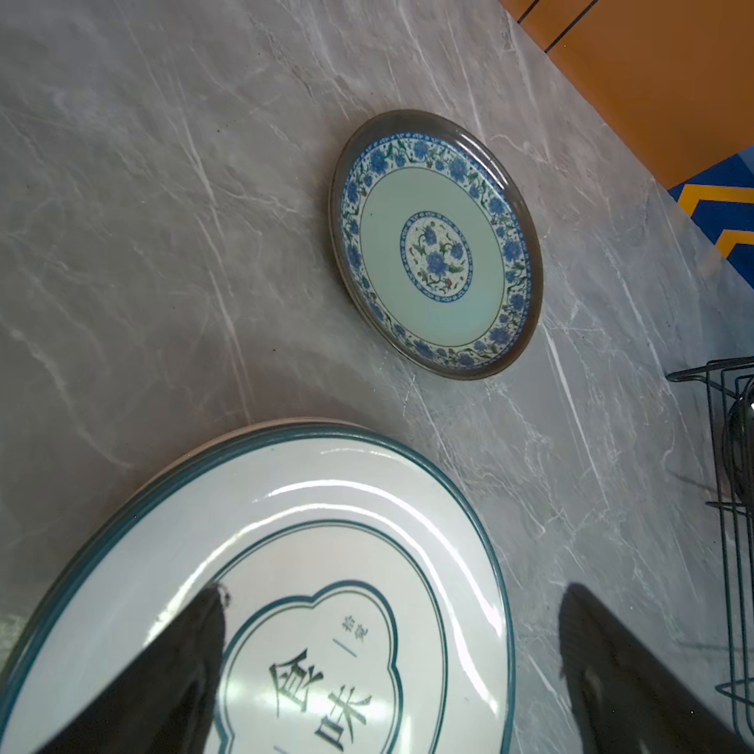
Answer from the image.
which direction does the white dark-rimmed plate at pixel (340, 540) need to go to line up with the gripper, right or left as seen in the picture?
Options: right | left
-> right
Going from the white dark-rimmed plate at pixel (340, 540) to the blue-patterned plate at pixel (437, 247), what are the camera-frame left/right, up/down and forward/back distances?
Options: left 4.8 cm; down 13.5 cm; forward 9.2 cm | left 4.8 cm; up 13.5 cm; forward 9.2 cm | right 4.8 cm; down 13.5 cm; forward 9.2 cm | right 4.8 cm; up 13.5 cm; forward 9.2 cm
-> right 4.8 cm; up 13.5 cm; forward 9.2 cm
